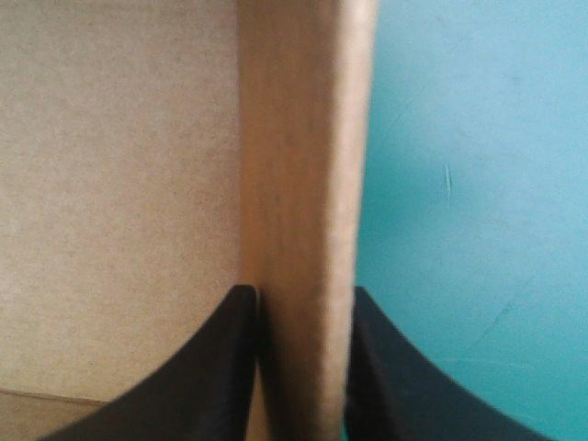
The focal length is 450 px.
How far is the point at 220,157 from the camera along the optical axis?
15.6cm

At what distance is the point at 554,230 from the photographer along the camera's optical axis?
0.511 ft

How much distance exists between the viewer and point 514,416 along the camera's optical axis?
0.18 metres

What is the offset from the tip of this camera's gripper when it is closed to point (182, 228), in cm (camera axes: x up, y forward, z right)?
(2.2, 4.3, -4.2)

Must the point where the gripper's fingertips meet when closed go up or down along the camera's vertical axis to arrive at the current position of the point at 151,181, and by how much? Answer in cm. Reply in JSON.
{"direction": "up", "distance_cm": 3.8}

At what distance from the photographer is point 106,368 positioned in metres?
0.18

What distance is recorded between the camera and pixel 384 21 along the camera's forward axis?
5.73 inches

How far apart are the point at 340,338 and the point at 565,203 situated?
107 millimetres

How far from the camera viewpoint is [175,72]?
15.1 centimetres

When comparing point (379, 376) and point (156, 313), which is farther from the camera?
point (156, 313)

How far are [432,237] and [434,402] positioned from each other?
0.10 metres

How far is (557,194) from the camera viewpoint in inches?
6.00

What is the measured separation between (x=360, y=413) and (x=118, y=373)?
129 millimetres

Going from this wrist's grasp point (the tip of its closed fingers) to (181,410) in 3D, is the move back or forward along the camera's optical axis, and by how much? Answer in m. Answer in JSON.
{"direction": "back", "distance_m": 0.057}

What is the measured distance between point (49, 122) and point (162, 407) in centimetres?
13.0

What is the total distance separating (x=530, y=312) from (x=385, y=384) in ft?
0.37

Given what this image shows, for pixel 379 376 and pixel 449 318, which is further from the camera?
pixel 449 318

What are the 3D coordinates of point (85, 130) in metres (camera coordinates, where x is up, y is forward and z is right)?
(0.024, 0.160, -0.073)

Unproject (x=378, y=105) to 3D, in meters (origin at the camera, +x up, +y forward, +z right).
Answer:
(0.032, 0.153, 0.029)

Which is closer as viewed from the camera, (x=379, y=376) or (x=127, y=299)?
(x=379, y=376)

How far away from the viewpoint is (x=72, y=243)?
172 mm

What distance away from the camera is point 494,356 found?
6.73 inches

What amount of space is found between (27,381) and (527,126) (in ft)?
0.71

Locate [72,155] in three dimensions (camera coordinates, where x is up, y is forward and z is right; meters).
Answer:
(0.016, 0.164, -0.079)

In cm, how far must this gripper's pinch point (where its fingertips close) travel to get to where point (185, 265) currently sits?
6.2
